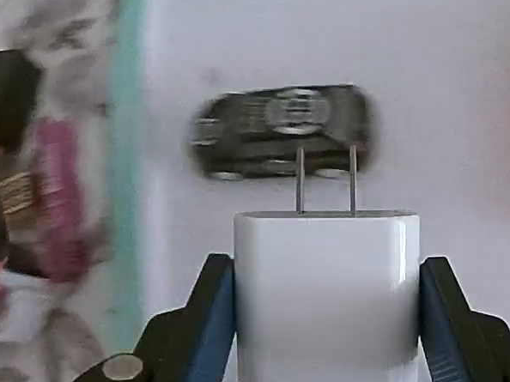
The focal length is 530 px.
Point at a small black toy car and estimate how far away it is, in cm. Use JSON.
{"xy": [282, 130], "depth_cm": 18.5}
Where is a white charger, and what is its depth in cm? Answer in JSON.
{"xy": [325, 298], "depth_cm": 10.4}
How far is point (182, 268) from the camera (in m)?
0.206
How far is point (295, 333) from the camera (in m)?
0.105
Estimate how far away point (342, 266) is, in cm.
10.5
